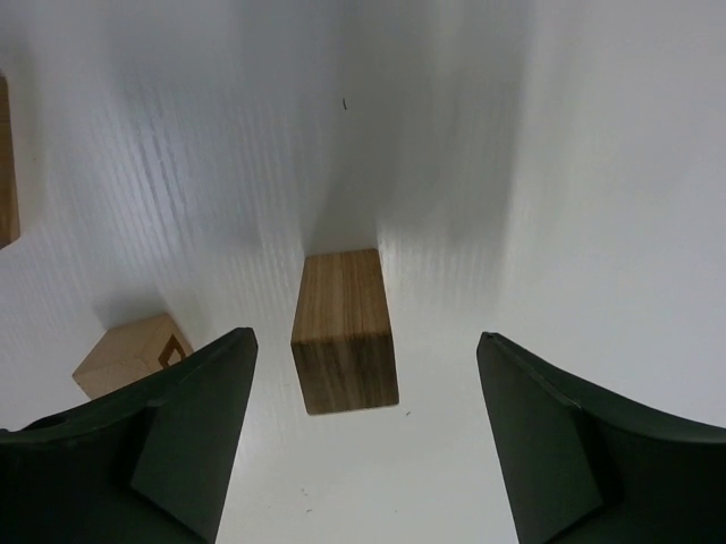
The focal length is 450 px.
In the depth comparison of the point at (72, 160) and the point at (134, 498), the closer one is the point at (134, 498).
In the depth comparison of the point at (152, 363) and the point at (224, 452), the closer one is the point at (224, 452).
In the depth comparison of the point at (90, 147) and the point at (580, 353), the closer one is the point at (90, 147).
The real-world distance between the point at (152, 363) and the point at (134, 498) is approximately 104 mm.
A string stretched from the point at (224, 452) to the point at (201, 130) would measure 106 mm.
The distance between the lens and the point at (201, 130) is 154 mm.
